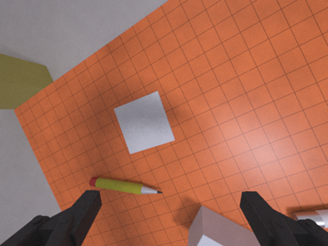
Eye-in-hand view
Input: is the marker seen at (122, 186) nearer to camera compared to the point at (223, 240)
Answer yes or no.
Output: no
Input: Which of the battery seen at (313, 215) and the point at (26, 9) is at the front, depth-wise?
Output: battery seen at (313, 215)
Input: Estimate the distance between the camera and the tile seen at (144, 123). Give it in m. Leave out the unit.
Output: 0.263
